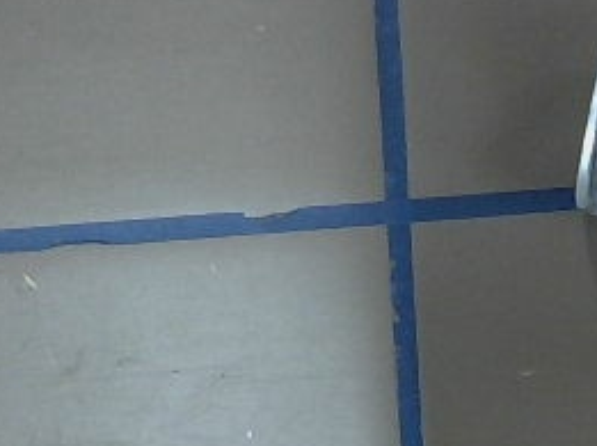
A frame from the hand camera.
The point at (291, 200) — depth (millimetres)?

It's 444 millimetres away.

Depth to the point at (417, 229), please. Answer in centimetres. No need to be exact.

Approximately 44 centimetres.

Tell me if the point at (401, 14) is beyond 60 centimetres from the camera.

No

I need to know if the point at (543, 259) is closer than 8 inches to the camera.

No

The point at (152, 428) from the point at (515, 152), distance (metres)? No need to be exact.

Close to 0.19 metres.

